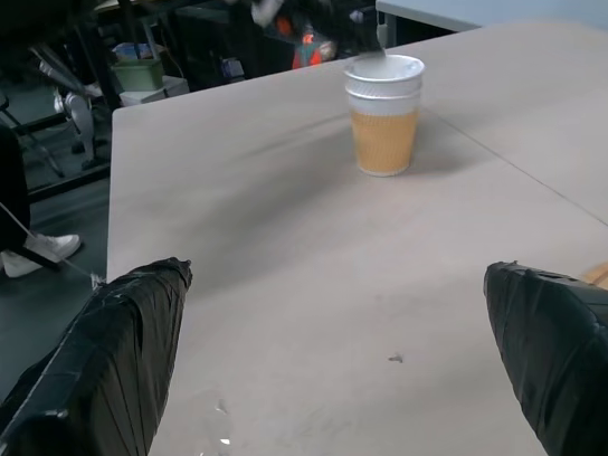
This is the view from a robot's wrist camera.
what is distance of the spot at pixel (x=409, y=151) to the camera
(in cm)
=> about 41.2 centimetres
Please report the distance between the lens and the spot at pixel (x=430, y=140). (in cm)
=> about 46.8 centimetres
Please determine how far apart the spot at pixel (x=430, y=140) and the spot at pixel (x=525, y=323) are. (in cm)
=> about 41.0 centimetres
depth from camera for the spot at pixel (x=410, y=396)
(in cm)
=> about 23.9 centimetres
is the spot at pixel (x=437, y=152) more distant from the lens than the spot at pixel (x=77, y=347)
Return a boolean.
=> true
